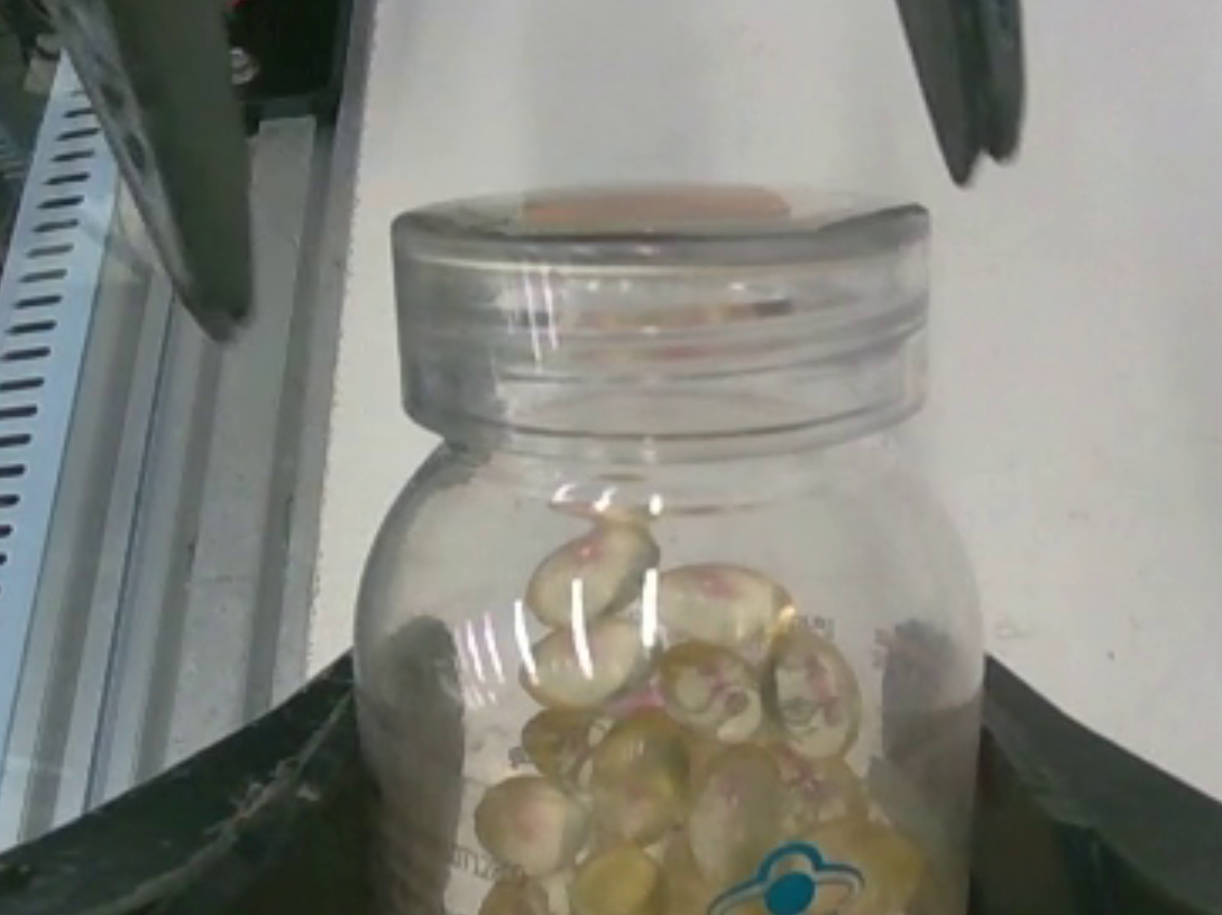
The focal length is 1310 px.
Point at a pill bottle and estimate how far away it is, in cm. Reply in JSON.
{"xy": [671, 627], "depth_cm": 8.5}
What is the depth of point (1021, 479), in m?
0.39
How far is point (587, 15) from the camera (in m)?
0.49
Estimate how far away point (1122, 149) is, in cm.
43.9
